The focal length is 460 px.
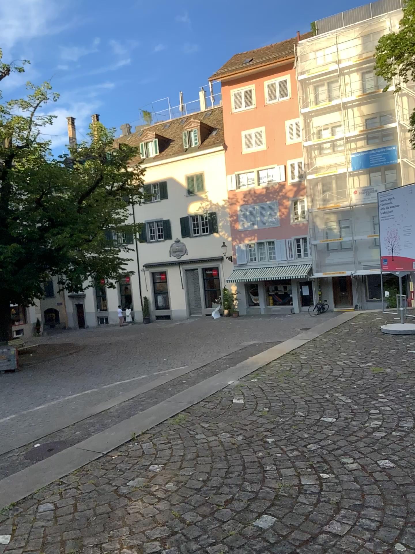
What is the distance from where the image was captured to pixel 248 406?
4086 millimetres

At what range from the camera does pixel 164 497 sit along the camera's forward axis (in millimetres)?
2596

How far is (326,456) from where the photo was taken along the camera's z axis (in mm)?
2947

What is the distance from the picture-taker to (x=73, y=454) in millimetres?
3242

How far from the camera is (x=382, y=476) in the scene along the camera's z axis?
266 cm

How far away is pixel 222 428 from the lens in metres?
3.60

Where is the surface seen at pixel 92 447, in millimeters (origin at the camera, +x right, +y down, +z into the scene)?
(-821, 1278, 3344)

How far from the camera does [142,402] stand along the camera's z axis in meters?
4.60

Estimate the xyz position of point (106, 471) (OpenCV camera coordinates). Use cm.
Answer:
(-65, 129, 297)

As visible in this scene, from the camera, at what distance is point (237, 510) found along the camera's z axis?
2.41 m

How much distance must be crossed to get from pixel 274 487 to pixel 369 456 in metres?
0.71

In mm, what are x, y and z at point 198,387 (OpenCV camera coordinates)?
(-81, 1226, 4879)

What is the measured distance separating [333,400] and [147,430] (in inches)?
65.1

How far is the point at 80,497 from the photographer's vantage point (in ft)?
8.71
